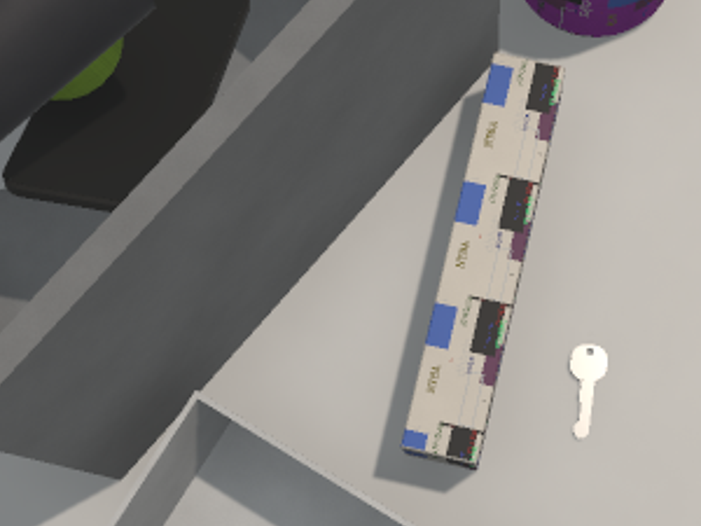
The estimated depth of the key located at [587, 377] from the camera is 26.5 inches.
The range from the camera to the phone located at [134, 99] is 25.0 inches.
From the viewpoint of this photo, the point at [234, 464] is 26.8 inches away.
